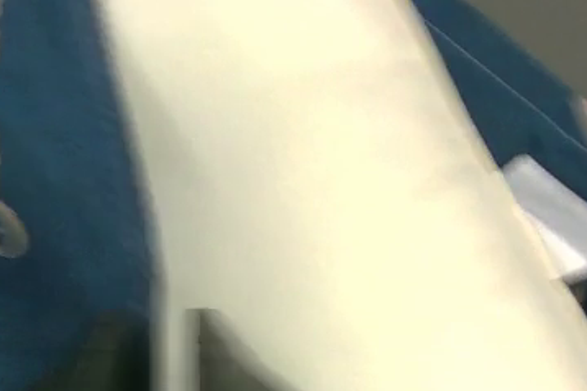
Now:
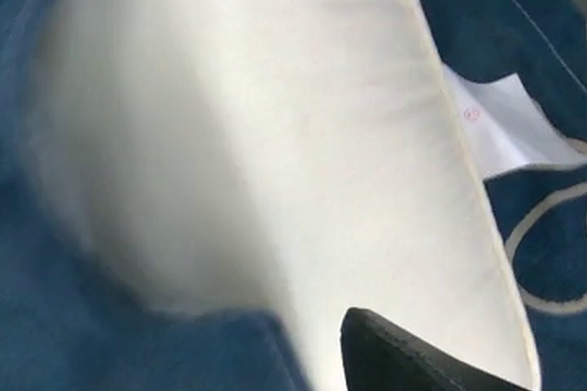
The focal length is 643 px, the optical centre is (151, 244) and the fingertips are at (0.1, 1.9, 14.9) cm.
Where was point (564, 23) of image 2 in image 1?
[561, 101]
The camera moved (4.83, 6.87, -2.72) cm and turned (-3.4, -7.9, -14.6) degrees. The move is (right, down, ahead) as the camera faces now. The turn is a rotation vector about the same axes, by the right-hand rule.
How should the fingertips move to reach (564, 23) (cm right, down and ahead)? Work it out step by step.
In image 1: (561, 101)
Lens distortion: small
With the camera's turn undone = (561, 101) rotated by (3.4, 7.9, 14.6) degrees = (736, 177)
Parallax in x = 736 - 564 = 172 px
Pixels from centre = 736 - 151 = 585 px
Depth = (focal length · move right - pixels from centre · move ahead) / parallax = (643 · 4.83 - 585 · (-2.72)) / 172 = (3105.69 - (-1591.2)) / 172 = 4696.89 / 172 = 27.3 cm
Right of the camera ≈ 17.8 cm
Down from the camera ≈ -9.5 cm
Offset = (right, down, depth) - fingertips = (17.8, -9.5, 27.3) - (0.1, 1.9, 14.9) = (17.7, -11.4, 12.4) cm
Would closing now pinch that exact spot? no
